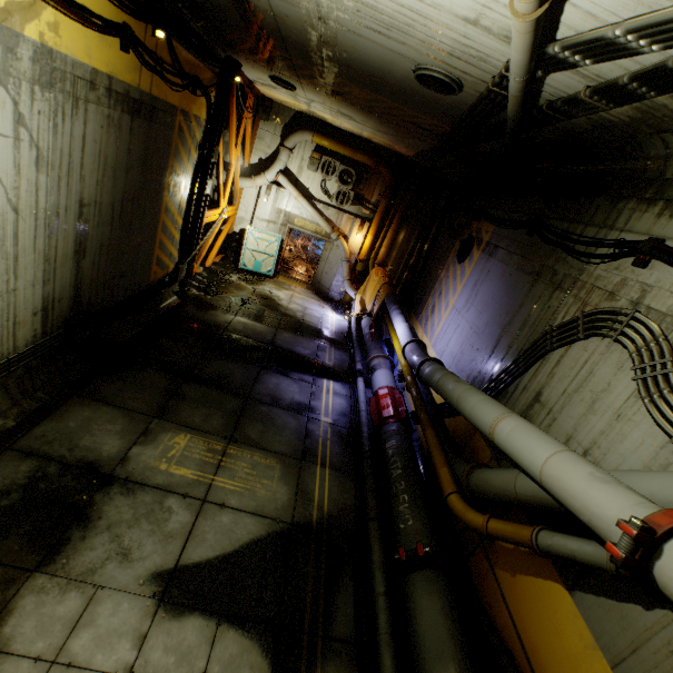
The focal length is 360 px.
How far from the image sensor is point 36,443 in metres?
5.58

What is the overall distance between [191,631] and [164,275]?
357 inches

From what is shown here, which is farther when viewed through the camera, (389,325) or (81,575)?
(389,325)

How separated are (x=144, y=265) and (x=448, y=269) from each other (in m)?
8.75

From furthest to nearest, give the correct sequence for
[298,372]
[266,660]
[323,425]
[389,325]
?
[389,325], [298,372], [323,425], [266,660]

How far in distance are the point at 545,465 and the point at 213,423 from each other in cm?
600

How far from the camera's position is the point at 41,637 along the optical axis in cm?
371

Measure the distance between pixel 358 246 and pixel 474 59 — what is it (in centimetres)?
1233

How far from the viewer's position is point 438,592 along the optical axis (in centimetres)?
492

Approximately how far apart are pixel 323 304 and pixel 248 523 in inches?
470

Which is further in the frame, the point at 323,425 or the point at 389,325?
the point at 389,325

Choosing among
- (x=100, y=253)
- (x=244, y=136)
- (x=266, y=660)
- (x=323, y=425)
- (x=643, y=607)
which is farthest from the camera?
(x=244, y=136)

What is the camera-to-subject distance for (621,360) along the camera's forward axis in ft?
14.9

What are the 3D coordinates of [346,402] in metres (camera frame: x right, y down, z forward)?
(0.28, 1.83, 9.89)

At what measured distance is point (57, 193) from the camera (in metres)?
5.53

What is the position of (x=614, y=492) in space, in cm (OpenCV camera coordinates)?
(230, 129, 293)

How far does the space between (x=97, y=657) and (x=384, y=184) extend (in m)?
16.9

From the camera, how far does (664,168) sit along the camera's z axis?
4.84 metres

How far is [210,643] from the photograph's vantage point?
4.16 metres

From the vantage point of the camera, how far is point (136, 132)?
699 centimetres

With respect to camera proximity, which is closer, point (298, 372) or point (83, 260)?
point (83, 260)

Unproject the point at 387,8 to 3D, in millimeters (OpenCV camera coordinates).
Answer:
(612, -3919, 4276)

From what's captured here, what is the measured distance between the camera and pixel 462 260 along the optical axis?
1036cm
